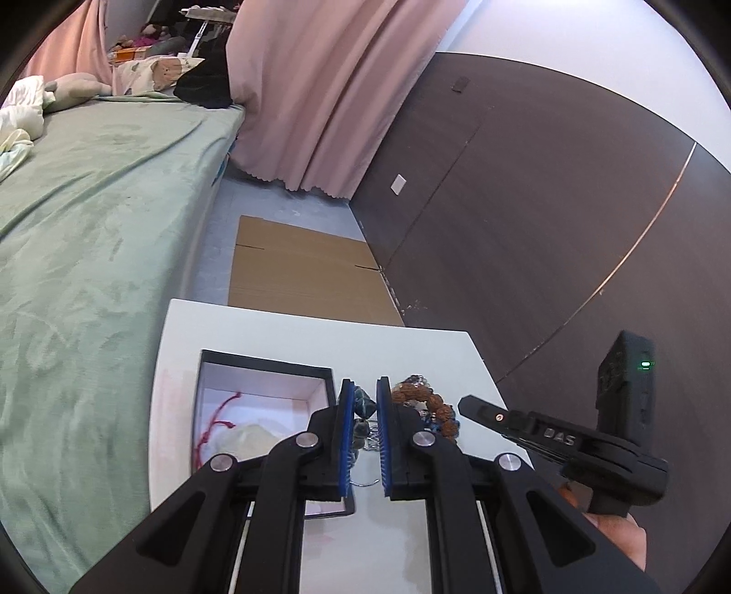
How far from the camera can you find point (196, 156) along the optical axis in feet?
1.609

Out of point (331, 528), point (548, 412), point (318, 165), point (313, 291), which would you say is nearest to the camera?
point (331, 528)

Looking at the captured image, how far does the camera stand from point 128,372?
0.599ft

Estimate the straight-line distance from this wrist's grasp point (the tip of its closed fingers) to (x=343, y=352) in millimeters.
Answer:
192

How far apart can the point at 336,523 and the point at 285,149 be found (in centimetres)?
160.0

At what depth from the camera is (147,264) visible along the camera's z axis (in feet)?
0.873

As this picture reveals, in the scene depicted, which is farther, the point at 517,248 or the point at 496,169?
the point at 496,169

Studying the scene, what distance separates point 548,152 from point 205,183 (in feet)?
3.145

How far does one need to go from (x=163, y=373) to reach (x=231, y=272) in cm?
81.8

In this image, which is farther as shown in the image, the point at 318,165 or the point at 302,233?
the point at 318,165

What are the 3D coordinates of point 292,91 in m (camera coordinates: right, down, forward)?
(-0.364, -1.092, 1.036)

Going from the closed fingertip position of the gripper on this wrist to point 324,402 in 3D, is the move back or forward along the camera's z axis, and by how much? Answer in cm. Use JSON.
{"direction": "forward", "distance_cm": 8.3}

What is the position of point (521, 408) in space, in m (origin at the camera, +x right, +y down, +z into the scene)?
(0.438, 0.270, 0.669)

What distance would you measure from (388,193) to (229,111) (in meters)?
0.899

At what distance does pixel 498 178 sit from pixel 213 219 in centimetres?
116.4

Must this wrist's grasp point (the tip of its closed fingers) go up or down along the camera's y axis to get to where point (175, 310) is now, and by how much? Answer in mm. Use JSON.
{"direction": "up", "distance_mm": 37}

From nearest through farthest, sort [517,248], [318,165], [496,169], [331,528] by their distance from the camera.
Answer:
1. [331,528]
2. [517,248]
3. [496,169]
4. [318,165]

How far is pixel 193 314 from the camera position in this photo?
0.254m

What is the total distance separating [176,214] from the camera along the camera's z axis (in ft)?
1.164

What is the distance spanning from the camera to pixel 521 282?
72.1 cm

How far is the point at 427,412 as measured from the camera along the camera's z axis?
0.297m

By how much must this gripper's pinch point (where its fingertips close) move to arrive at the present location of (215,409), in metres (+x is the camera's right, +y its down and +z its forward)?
(-0.126, 0.047, 0.073)

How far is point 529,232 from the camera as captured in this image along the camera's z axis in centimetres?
70.6

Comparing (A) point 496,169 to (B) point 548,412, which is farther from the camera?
(A) point 496,169

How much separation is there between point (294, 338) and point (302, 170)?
138.4cm

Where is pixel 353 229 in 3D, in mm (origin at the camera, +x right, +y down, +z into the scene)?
(-71, -473, 1557)

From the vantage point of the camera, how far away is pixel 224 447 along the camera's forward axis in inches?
6.87
